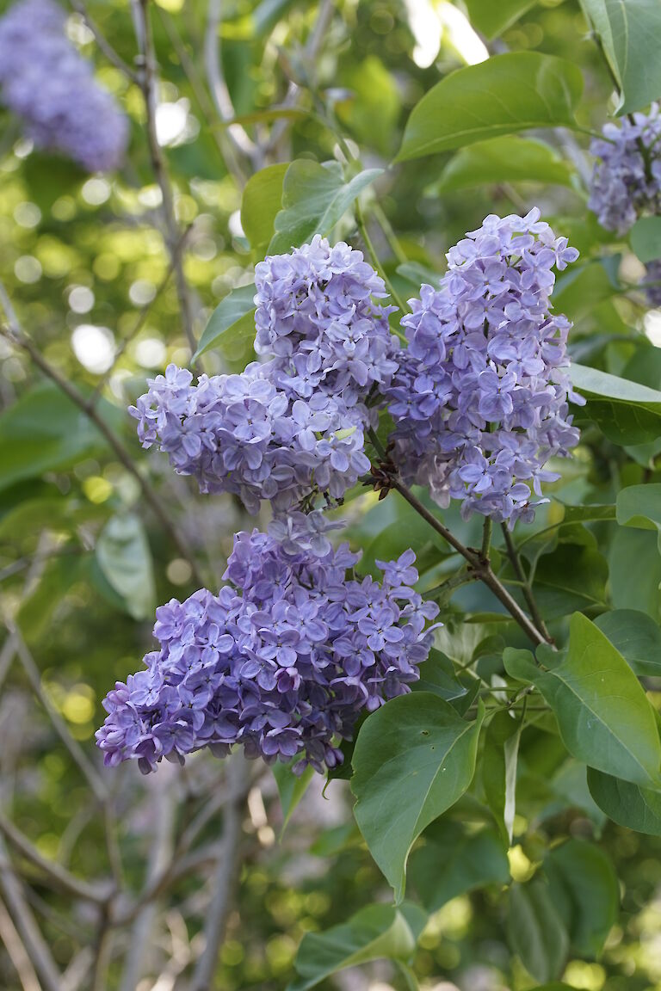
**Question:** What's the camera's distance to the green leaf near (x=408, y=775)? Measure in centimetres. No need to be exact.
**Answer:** Estimated at 59 centimetres.

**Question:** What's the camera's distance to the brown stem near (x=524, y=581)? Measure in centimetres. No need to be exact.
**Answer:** The depth is 70 centimetres.

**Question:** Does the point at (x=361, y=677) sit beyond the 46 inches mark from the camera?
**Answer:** no

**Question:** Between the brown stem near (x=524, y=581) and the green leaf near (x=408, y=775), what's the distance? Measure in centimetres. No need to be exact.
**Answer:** Straight line: 14 centimetres.

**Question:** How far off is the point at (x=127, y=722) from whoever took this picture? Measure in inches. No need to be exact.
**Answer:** 23 inches from the camera.

